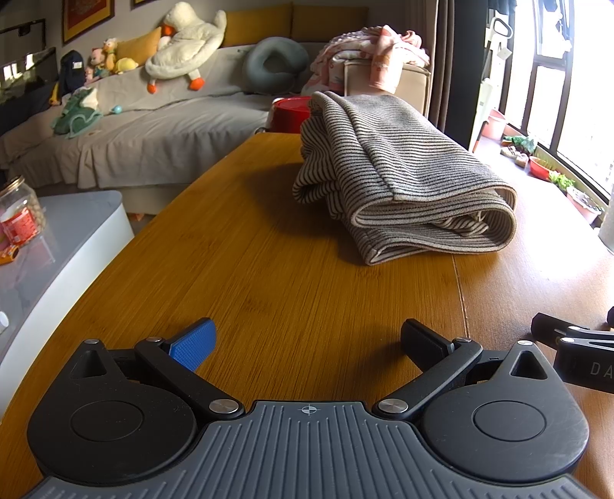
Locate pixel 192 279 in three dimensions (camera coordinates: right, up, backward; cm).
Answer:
(-8.0, -1.8, -18.9)

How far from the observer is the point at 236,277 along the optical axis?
0.192 metres

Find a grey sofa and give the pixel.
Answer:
(127,127)

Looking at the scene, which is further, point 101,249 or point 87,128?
point 87,128

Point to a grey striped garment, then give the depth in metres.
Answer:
[399,177], 0.189 metres

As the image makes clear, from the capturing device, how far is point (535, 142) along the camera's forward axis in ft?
6.861

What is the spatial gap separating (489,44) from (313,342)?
1.884 meters

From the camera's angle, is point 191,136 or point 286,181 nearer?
point 286,181

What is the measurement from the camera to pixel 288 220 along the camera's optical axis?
0.246 metres

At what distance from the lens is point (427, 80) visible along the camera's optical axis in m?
0.649

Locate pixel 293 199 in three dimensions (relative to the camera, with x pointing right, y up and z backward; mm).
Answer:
(-14, 52, -273)

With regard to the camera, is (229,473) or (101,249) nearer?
(229,473)

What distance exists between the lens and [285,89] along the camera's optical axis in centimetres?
116.5

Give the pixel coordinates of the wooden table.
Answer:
(268,268)

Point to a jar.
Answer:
(19, 214)

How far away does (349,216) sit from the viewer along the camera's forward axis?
0.190 metres

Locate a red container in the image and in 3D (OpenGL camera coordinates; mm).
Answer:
[290, 114], at (-31, 253, -482)

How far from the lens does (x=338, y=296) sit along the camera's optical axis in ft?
0.587

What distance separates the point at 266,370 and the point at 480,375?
0.102 metres

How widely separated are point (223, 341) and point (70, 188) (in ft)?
5.001

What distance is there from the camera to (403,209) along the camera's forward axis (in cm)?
19.5

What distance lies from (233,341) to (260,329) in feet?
0.056
